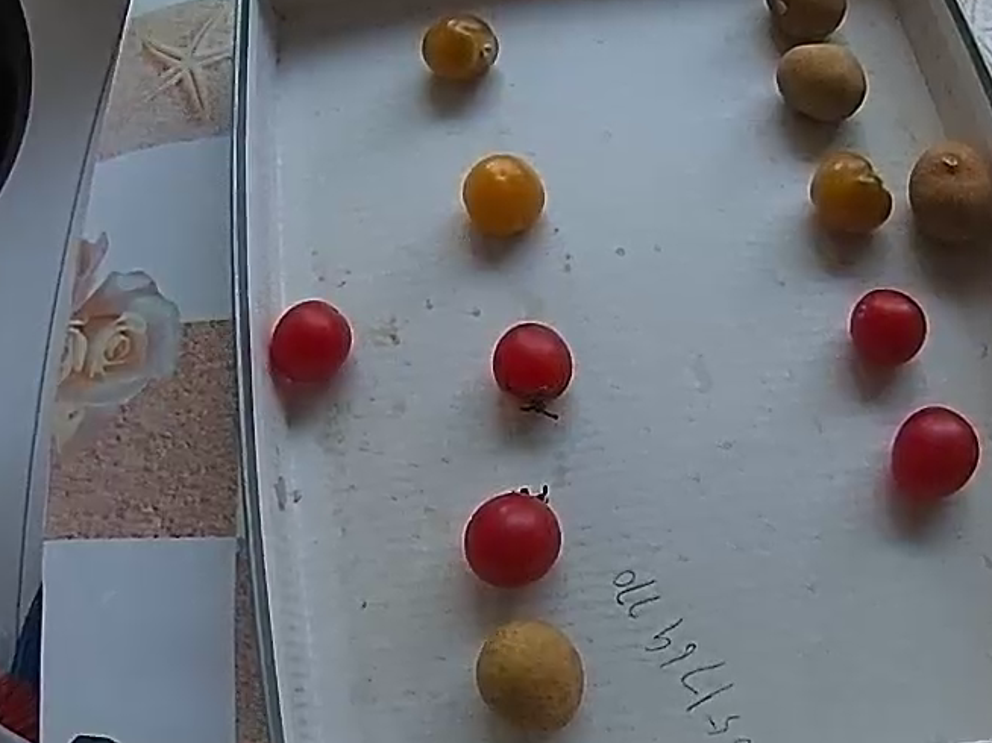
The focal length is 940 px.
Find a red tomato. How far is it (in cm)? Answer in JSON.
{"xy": [516, 539], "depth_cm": 21.7}
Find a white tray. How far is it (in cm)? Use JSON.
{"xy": [718, 449], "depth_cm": 23.7}
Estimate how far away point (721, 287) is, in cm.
24.6
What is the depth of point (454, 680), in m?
0.231
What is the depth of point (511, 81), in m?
0.265
